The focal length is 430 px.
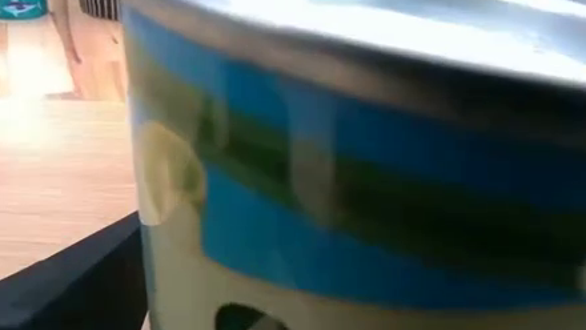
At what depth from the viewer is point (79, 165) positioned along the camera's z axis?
17.5cm

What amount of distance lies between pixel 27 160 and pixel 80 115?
4.1 centimetres

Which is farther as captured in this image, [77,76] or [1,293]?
[77,76]

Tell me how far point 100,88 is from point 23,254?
221 millimetres

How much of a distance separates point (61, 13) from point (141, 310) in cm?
47.9

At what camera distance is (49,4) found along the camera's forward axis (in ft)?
1.592

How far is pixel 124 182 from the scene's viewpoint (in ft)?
0.558

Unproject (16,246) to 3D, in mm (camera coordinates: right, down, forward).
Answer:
(-90, 27, 136)

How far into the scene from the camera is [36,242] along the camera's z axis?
0.454 ft

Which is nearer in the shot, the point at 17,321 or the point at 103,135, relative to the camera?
the point at 17,321

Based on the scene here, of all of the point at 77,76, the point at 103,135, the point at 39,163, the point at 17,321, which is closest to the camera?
the point at 17,321

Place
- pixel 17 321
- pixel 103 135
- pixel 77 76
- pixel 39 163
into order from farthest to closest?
1. pixel 77 76
2. pixel 103 135
3. pixel 39 163
4. pixel 17 321

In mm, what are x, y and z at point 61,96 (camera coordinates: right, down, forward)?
(-172, -51, 309)

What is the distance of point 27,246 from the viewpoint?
0.137 metres

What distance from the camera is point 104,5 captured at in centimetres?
43.7

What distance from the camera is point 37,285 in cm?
6.3

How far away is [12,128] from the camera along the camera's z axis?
189 millimetres

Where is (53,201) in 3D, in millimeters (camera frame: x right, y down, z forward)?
(-89, 14, 156)

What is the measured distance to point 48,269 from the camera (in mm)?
68

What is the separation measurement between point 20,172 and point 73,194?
0.027 metres

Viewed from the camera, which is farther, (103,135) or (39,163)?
(103,135)
